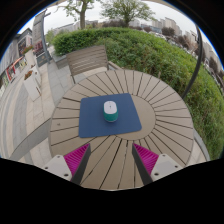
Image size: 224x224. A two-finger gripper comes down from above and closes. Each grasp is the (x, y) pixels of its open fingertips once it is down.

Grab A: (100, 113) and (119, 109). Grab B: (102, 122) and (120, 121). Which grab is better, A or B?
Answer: A

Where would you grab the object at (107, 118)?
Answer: [[101, 114], [118, 111]]

